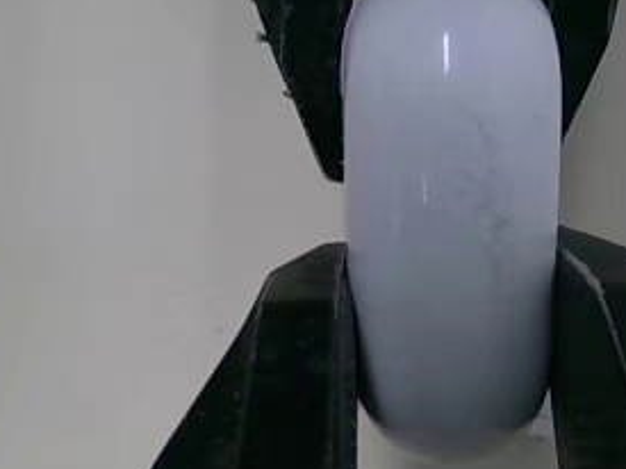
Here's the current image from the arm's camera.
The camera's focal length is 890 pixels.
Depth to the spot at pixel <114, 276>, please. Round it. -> It's roughly 18 centimetres from the lens.
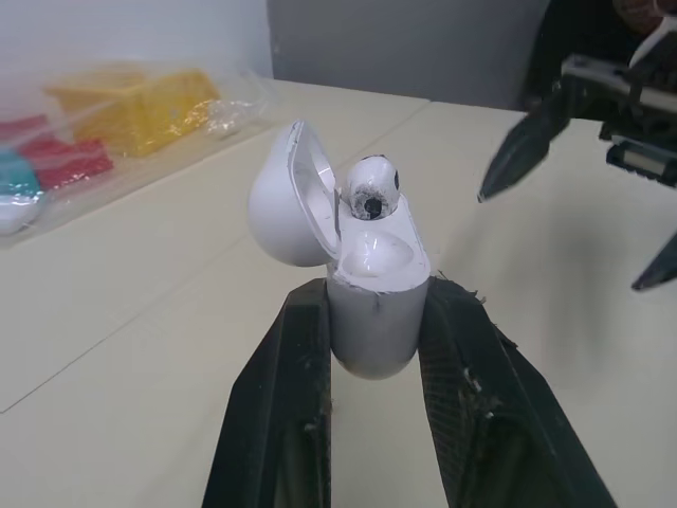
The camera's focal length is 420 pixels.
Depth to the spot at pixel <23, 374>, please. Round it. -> It's roughly 23 centimetres from the lens.
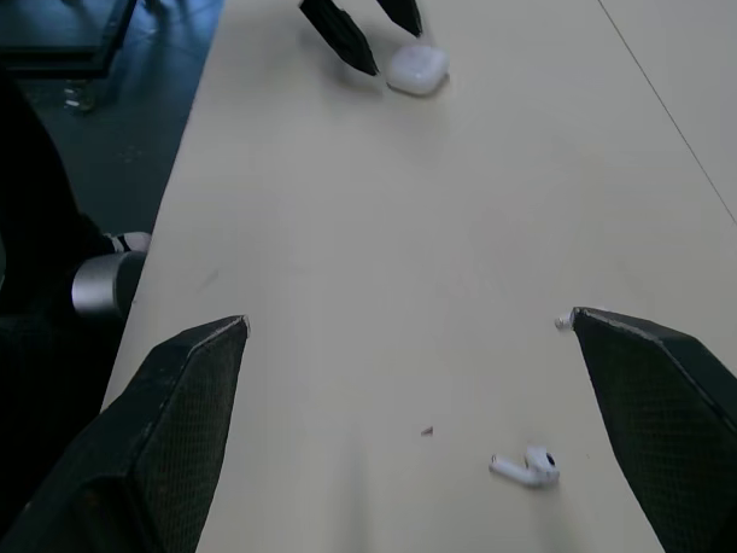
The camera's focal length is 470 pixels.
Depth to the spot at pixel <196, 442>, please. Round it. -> It's roughly 7 centimetres from the lens.
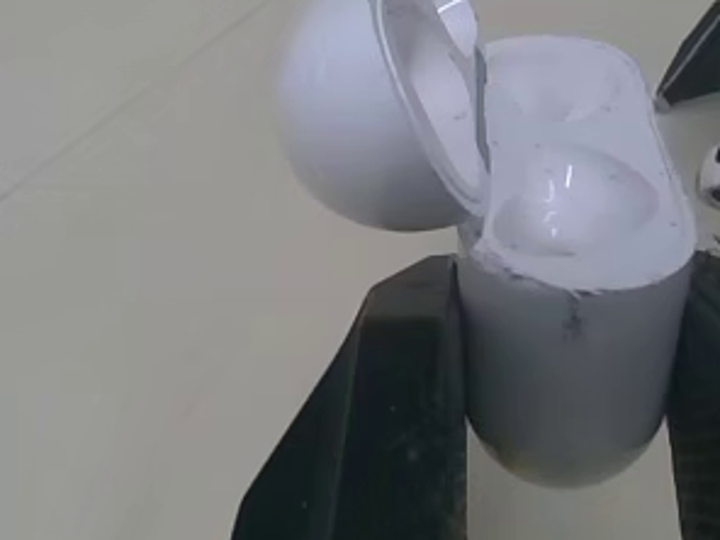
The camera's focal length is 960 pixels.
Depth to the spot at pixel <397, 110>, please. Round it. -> It's roughly 8 centimetres from the lens.
